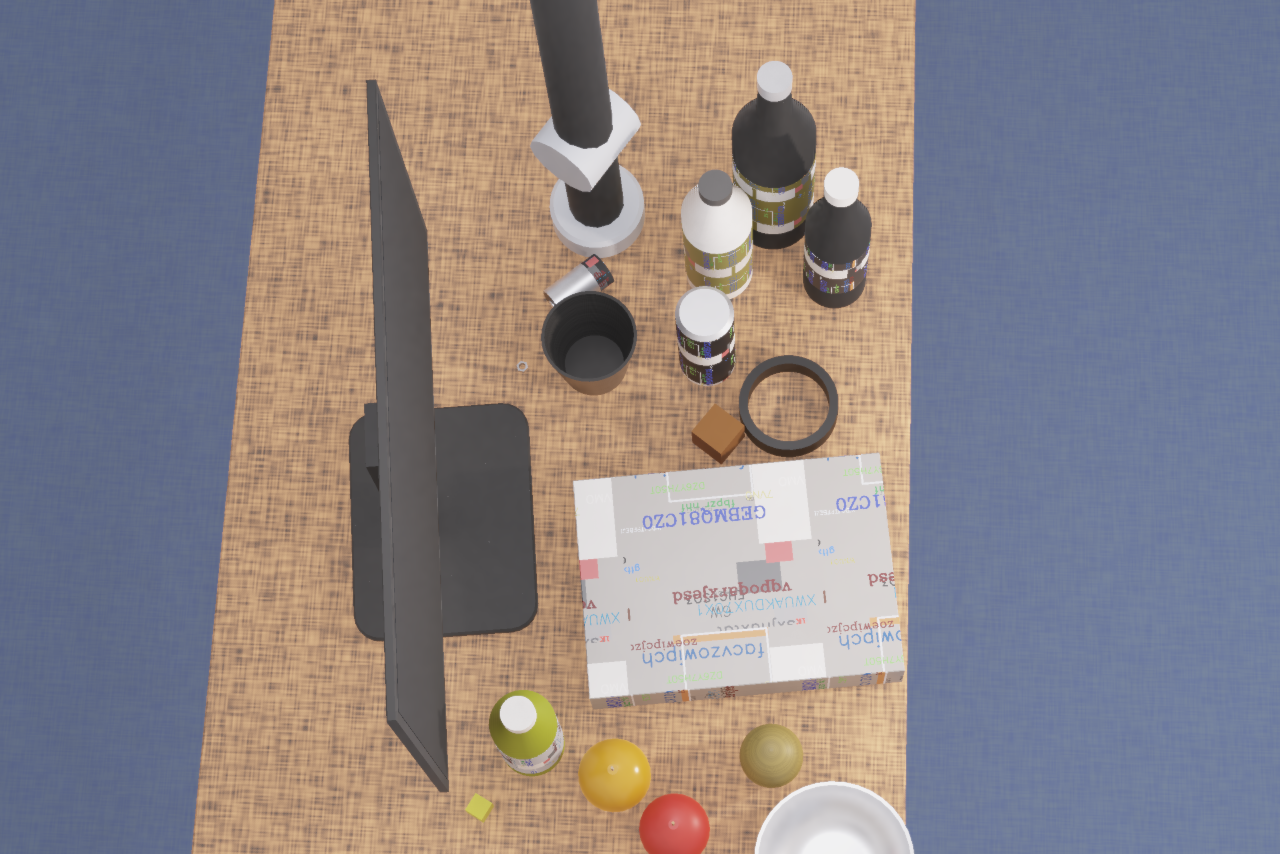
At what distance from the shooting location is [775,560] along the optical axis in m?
2.251

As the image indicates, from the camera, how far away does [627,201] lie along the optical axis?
2378 millimetres

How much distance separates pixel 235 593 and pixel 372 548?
0.440 feet

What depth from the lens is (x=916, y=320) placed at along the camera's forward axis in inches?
122.16

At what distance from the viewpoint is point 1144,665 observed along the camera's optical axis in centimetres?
295.9

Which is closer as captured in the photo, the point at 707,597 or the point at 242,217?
the point at 707,597

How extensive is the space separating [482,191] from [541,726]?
1.856 feet

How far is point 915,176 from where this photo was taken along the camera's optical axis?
3161 millimetres

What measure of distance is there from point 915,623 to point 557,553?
31.32 inches

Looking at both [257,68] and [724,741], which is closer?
[724,741]

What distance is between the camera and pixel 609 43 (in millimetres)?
2468

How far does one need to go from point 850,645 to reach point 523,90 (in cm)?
64.9

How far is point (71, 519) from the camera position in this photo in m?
3.076

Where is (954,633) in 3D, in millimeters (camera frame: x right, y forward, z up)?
(375, 2982, -246)

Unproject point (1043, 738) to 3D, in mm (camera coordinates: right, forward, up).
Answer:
(475, 2939, -366)

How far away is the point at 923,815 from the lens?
2918 mm

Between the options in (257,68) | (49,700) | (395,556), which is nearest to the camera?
(395,556)

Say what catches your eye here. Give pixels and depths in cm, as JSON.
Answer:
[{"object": "can", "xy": [705, 335], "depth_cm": 222.9}, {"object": "bottle", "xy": [837, 242], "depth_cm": 222.8}]
